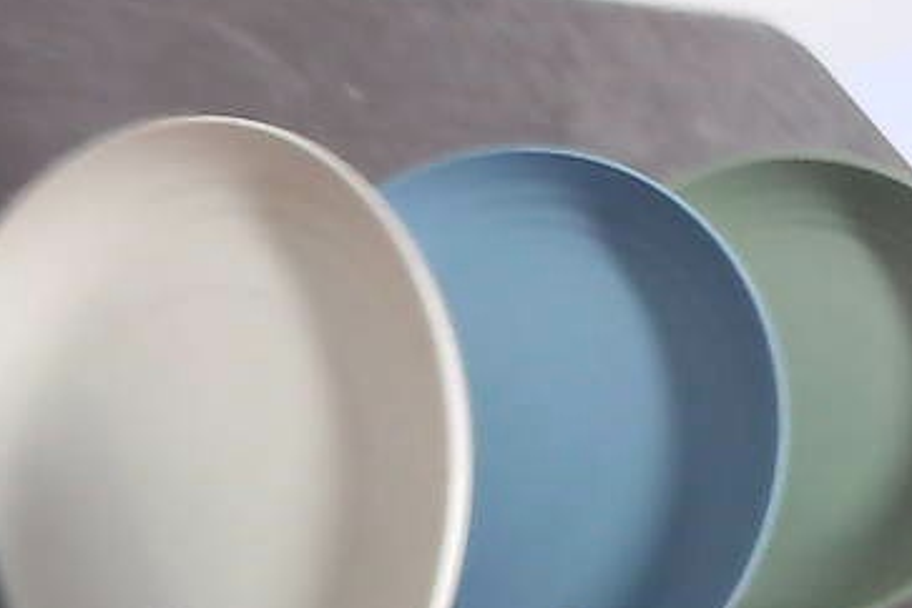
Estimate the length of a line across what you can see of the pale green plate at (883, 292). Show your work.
Actual size: about 17.9 cm
Edges: (839, 160), (890, 604)
Size in pixels = sqrt((890 - 839)^2 + (604 - 160)^2) = 447 px
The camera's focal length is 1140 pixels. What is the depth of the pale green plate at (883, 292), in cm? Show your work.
Depth = focal length * actual size / size in pixels = 1140 * 17.9 / 447 = 45.7 cm
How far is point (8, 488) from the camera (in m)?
0.351
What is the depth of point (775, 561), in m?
0.466
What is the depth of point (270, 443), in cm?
30.9
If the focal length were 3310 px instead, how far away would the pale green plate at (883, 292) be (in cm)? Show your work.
Depth = focal length * actual size / size in pixels = 3310 * 17.9 / 447 = 132.5 cm
